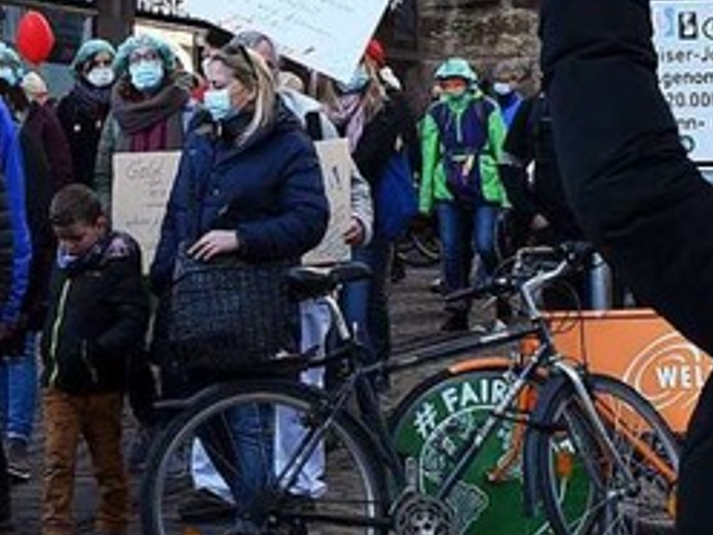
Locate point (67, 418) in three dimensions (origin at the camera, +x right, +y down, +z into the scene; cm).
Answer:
(-104, 54, 733)

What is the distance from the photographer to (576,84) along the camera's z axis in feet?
7.35

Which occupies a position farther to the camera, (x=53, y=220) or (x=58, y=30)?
(x=58, y=30)

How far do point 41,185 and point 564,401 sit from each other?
3203mm

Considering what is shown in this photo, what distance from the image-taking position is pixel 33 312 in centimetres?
799

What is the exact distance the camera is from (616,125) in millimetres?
2211

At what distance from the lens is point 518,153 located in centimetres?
1328

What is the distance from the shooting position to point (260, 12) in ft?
33.4

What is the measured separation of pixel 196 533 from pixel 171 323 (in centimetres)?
79

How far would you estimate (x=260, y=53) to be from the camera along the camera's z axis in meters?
8.08

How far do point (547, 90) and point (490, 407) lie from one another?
4566 millimetres

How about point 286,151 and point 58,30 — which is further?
point 58,30

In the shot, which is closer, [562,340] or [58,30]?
[562,340]

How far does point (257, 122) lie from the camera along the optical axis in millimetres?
7406

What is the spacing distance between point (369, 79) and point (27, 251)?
19.5 feet

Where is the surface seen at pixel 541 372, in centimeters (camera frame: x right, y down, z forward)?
(61, 34, 670)

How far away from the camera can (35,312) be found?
808 cm

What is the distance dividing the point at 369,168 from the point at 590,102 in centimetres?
1055

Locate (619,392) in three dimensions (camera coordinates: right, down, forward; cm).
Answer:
(87, 41, 677)

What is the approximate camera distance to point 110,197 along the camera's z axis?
910 centimetres

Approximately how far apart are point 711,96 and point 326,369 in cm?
188
